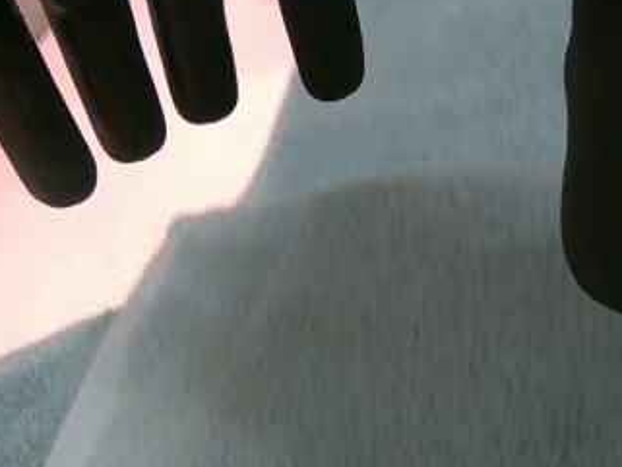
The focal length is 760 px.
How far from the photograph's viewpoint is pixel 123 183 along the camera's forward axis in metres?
0.391

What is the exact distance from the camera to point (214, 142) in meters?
0.357

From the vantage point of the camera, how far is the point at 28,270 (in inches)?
15.60

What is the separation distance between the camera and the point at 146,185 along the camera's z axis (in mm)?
373

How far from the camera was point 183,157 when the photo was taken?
0.367 m

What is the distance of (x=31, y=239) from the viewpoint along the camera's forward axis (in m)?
0.418
